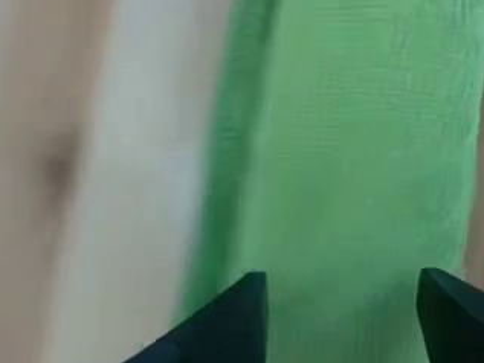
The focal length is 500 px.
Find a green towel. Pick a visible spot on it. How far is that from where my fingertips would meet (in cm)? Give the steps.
Where the fingertips would meet: at (340, 293), depth ≈ 11.0 cm
Green towel: at (342, 153), depth ≈ 13.6 cm
Ahead = object depth − fingertip depth = 13.6 − 11.0 = 2.6 cm
Right of the fingertips ≈ 0.3 cm
Down from the fingertips ≈ -3.4 cm
Distance = √(ahead² + right² + down²) = √(2.6² + 0.3² + (-3.4)²) = 4.3 cm
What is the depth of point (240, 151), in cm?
14.4
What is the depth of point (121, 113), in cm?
15.5
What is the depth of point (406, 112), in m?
0.14
